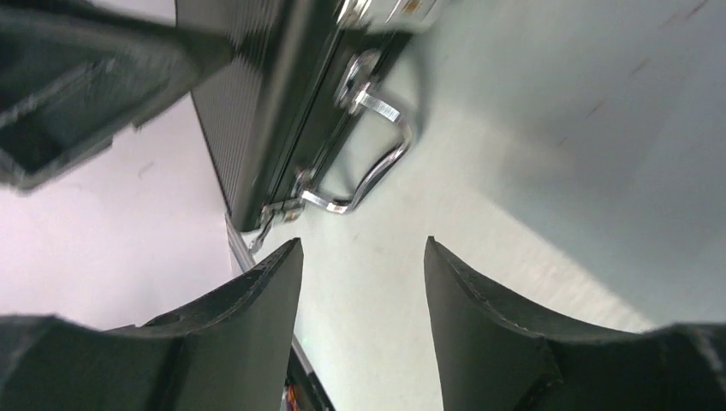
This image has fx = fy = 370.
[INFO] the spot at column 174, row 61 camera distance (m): 0.143
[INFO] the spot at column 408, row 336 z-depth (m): 0.240
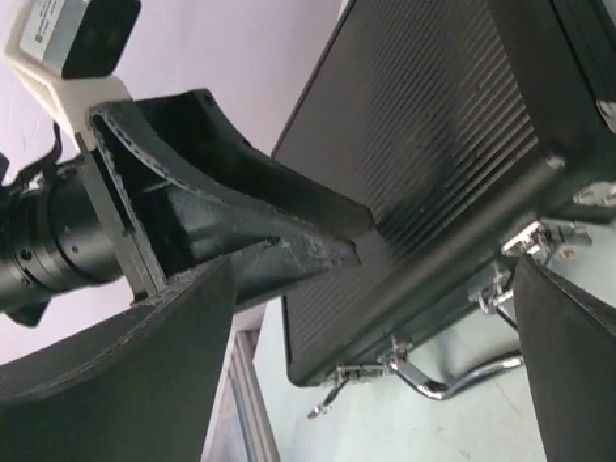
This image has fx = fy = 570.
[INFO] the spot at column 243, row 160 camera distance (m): 0.305
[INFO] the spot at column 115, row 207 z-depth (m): 0.247
